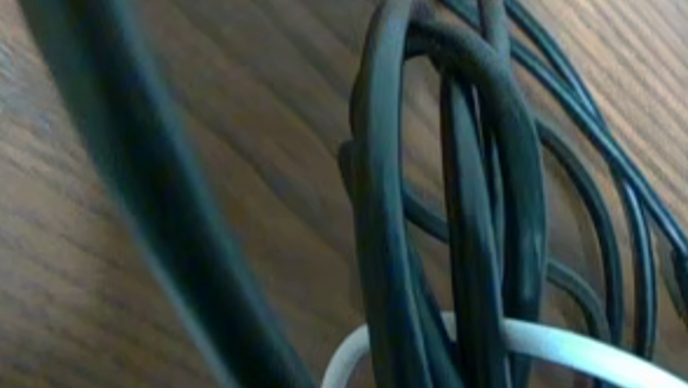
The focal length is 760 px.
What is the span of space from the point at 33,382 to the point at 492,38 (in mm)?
119

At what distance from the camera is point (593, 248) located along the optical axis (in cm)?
19.8

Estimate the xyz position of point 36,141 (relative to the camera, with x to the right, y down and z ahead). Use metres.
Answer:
(-0.051, -0.009, 0.134)

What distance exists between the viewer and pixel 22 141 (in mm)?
133

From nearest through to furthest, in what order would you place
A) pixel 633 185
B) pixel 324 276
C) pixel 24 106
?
pixel 24 106 < pixel 324 276 < pixel 633 185

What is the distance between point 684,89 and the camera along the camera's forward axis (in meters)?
0.23

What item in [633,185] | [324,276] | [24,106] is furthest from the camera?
[633,185]

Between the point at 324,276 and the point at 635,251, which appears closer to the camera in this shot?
the point at 324,276

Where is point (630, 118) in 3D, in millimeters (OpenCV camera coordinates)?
(83, -22, 213)

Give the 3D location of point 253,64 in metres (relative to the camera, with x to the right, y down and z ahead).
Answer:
(-0.018, -0.026, 0.155)

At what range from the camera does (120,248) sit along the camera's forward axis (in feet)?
0.45

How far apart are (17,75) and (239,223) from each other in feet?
0.15

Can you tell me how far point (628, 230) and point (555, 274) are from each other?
0.122 feet

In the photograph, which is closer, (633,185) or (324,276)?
(324,276)

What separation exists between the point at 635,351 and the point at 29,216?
154mm

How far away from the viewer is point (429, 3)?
18.0 centimetres

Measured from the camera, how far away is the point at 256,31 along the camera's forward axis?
15.6 centimetres

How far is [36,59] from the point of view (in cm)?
13.6

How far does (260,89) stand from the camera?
0.16 metres

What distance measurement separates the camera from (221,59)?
0.15 meters

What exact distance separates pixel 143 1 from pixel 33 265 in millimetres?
52

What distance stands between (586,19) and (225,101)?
0.367 feet
